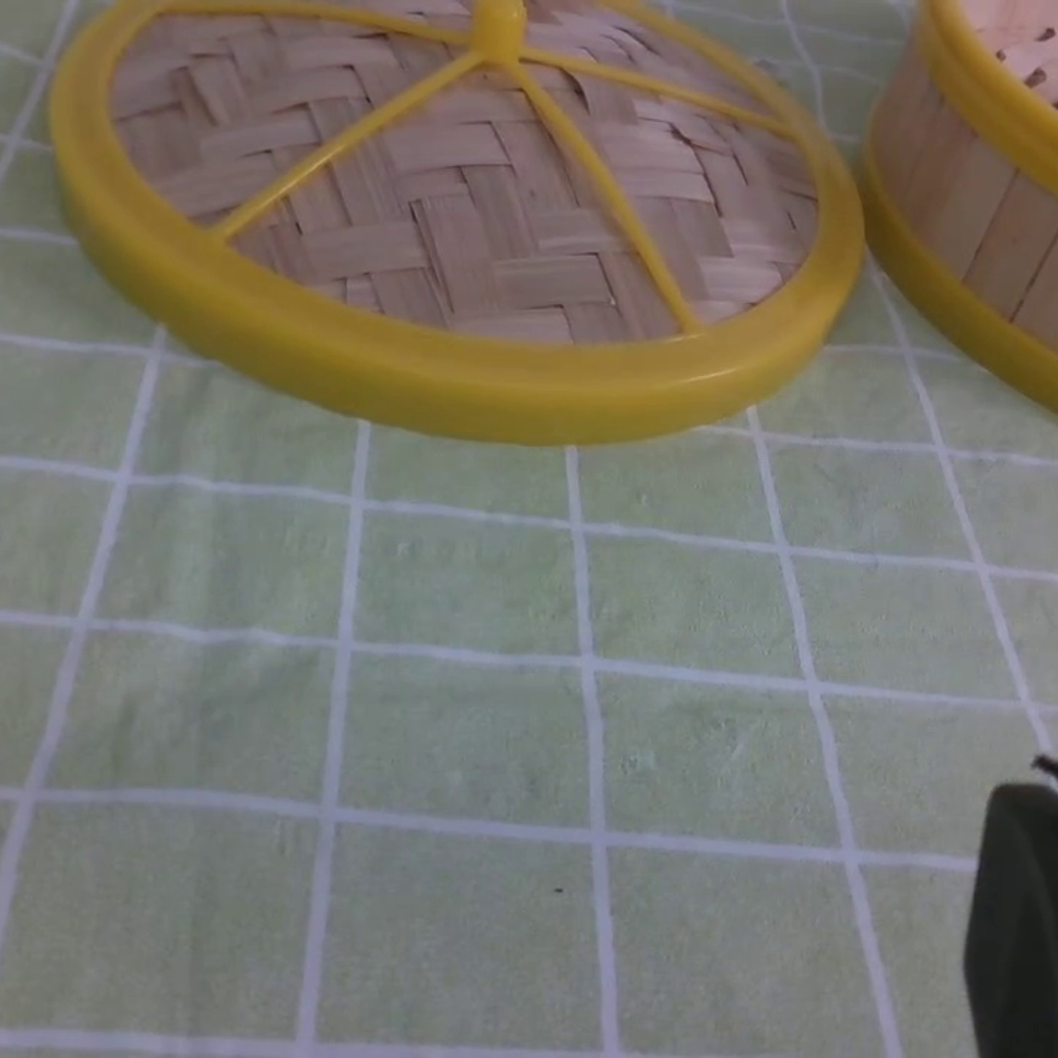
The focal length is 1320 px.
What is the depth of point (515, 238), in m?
0.32
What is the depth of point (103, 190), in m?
0.31
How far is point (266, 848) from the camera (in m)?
0.22
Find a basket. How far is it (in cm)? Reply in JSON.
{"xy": [482, 210], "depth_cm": 31.7}
